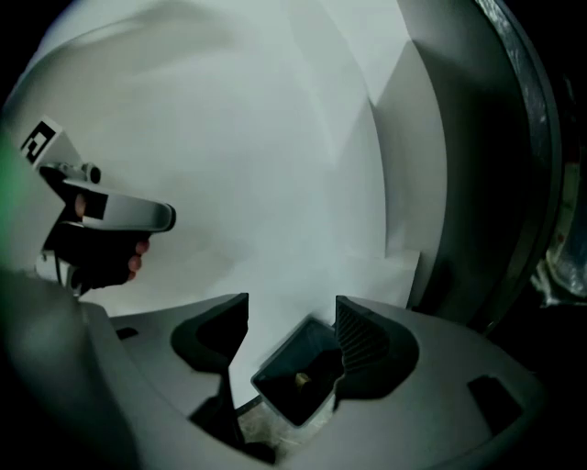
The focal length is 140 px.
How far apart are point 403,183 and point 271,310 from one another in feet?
1.642

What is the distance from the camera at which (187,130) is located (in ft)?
0.547

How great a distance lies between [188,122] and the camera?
0.164m

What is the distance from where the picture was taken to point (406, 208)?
0.348 metres

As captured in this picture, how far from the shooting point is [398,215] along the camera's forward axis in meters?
0.375

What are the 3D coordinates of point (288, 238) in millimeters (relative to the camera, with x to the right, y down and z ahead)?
(-12, 17, 328)

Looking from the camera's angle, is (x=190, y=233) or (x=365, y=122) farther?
(x=365, y=122)

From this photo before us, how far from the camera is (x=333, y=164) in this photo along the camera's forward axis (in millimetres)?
395

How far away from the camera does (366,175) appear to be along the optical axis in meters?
0.339

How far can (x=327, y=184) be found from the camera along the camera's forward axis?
0.399 metres

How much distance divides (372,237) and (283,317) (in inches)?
13.86

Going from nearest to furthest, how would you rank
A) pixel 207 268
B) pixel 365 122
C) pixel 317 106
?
pixel 207 268 → pixel 365 122 → pixel 317 106

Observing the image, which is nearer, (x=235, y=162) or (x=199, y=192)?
(x=199, y=192)

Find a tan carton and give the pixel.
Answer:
(301, 379)

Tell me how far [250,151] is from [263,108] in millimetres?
116

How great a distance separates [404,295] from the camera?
1.182 ft

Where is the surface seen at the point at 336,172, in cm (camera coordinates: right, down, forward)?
(13.2, -18.2, 40.0)

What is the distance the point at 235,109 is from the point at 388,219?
1.675 feet
